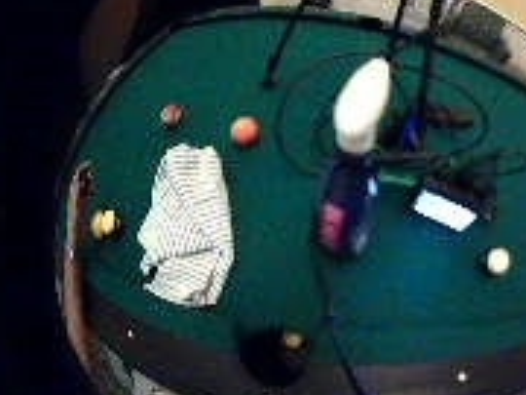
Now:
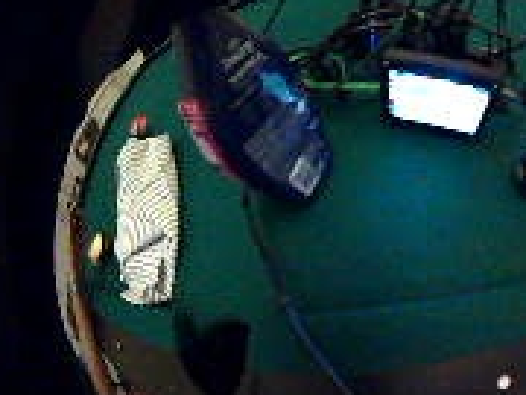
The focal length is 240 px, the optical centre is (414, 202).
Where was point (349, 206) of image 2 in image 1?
[376, 263]
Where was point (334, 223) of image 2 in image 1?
[366, 273]
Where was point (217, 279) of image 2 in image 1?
[271, 297]
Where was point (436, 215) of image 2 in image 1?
[428, 277]
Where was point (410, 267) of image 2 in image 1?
[409, 307]
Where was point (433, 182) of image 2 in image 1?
[429, 257]
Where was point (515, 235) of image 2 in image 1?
[471, 296]
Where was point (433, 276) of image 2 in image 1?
[422, 314]
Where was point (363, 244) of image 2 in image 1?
[383, 289]
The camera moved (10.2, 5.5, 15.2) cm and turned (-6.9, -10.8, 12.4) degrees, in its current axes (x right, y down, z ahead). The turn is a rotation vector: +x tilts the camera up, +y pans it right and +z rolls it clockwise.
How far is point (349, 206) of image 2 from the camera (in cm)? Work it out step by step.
Same point in image 1: (376, 263)
Lens distortion: small
Without the rotation = (376, 263) rotated by (6.9, 10.8, -12.4) degrees = (432, 234)
Parallax in x = 432 - 349 = 83 px
Pixels from centre = 432 - 414 = 18 px
Depth = (focal length * move right - pixels from centre * move ahead) / parallax = (240 * 10.2 - 18 * 15.2) / 83 = (2448 - 273.6) / 83 = 2174.4 / 83 = 26.2 cm
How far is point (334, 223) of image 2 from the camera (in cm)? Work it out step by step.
Same point in image 1: (366, 273)
Lens distortion: small
Without the rotation = (366, 273) rotated by (6.9, 10.8, -12.4) degrees = (425, 245)
Parallax in x = 425 - 334 = 91 px
Pixels from centre = 425 - 414 = 11 px
Depth = (focal length * move right - pixels from centre * move ahead) / parallax = (240 * 10.2 - 11 * 15.2) / 91 = (2448 - 167.2) / 91 = 2280.8 / 91 = 25.1 cm
